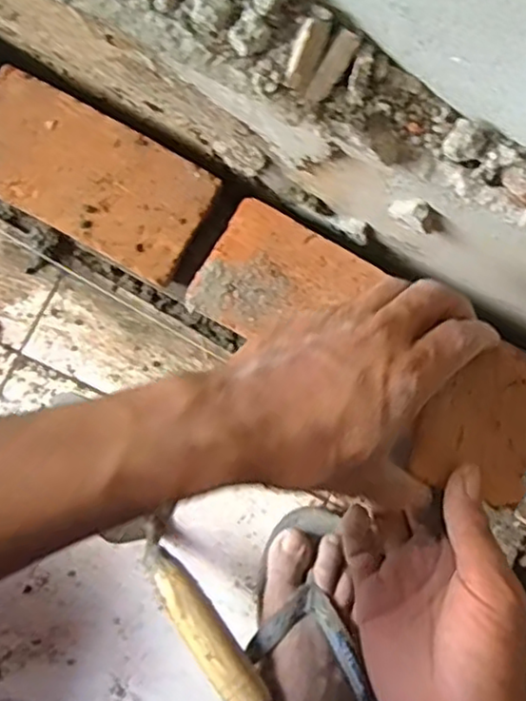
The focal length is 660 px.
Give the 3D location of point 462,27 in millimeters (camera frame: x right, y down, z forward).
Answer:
(81, -131, 248)

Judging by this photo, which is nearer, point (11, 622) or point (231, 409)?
point (231, 409)

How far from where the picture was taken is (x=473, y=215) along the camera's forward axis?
351mm

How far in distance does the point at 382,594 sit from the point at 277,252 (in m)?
0.226

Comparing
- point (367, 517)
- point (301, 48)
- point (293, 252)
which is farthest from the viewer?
point (293, 252)

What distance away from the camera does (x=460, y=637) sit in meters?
0.349

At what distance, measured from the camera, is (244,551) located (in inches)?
23.57

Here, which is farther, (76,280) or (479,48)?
(76,280)

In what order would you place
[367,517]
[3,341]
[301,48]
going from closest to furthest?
[301,48] → [367,517] → [3,341]

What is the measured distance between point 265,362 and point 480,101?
16.0 cm

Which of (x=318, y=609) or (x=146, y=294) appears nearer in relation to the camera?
(x=318, y=609)

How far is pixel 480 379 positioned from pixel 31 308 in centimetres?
40.7

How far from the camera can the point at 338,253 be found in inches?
18.55

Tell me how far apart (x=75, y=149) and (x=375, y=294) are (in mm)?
259

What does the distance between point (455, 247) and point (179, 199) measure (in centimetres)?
19.8

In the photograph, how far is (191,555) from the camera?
23.49 inches

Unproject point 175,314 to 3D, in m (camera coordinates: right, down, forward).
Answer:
(-0.079, -0.036, 0.608)

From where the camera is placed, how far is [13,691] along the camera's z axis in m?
0.604

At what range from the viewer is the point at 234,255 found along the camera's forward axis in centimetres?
47.2

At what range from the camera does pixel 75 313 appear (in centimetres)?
60.8

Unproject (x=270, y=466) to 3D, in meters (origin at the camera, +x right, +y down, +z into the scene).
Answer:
(0.004, 0.049, 0.306)

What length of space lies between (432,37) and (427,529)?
27.9cm

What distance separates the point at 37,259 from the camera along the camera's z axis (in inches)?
23.87
